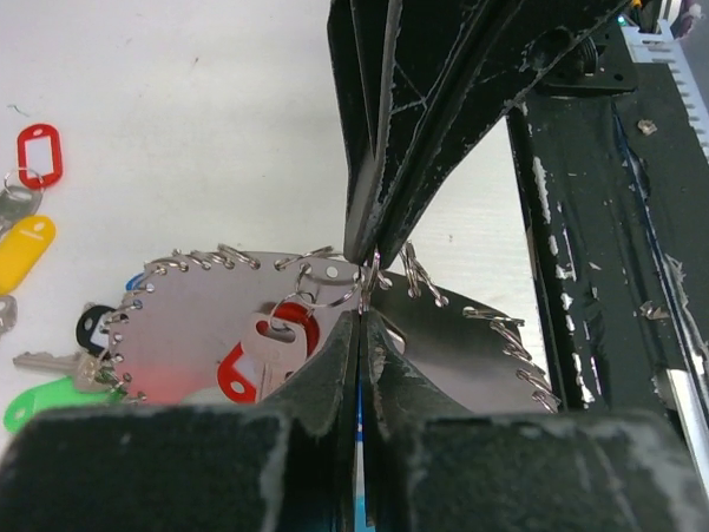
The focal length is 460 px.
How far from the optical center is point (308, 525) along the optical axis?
0.173 feet

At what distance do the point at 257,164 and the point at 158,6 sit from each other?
159 mm

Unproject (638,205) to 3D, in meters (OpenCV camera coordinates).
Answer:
(0.170, -0.036, 0.268)

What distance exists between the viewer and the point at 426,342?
0.490ft

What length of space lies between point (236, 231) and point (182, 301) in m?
0.089

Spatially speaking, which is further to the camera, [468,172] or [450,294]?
[468,172]

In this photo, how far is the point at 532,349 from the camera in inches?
9.16

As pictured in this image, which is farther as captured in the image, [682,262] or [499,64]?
[682,262]

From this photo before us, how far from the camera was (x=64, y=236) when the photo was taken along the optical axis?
0.250 m

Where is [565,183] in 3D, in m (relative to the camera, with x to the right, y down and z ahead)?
(0.128, -0.050, 0.274)

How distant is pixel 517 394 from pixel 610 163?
0.672ft

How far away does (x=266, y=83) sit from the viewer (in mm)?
300

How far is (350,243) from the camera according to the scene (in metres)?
0.138

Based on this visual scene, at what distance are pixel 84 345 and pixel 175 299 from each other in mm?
85

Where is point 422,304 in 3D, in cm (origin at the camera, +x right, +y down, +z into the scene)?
(2.2, 1.3, 15.0)

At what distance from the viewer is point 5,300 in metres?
0.233

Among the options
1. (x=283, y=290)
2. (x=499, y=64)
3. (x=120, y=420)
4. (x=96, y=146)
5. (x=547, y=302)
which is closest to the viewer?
(x=120, y=420)

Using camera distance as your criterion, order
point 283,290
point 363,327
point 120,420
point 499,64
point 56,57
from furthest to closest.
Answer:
point 56,57
point 283,290
point 363,327
point 499,64
point 120,420

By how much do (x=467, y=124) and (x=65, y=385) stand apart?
0.697 feet

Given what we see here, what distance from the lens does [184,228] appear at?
0.254 m

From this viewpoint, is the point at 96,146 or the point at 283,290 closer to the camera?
the point at 283,290

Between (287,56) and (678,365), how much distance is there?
0.299m

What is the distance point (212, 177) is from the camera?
0.882ft
